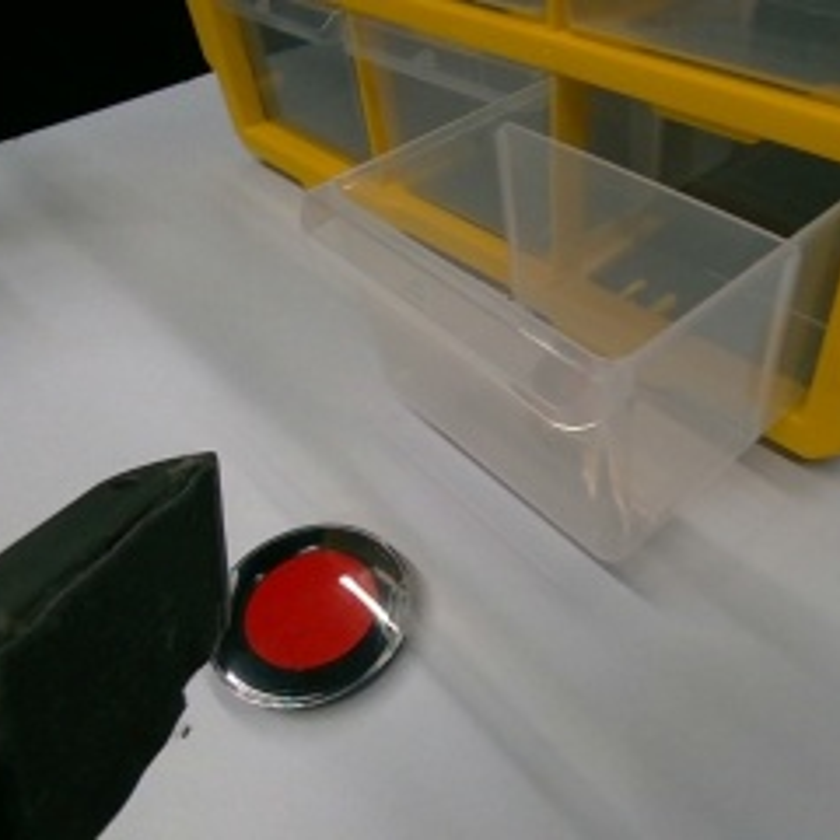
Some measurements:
Operator: Give me the width of the red disc at (x=306, y=617), please. [cm]
Robot: 3.8
Operator: How far away does the red disc at (x=306, y=617) sit from the point where this was shot, in cm?
Robot: 23.1
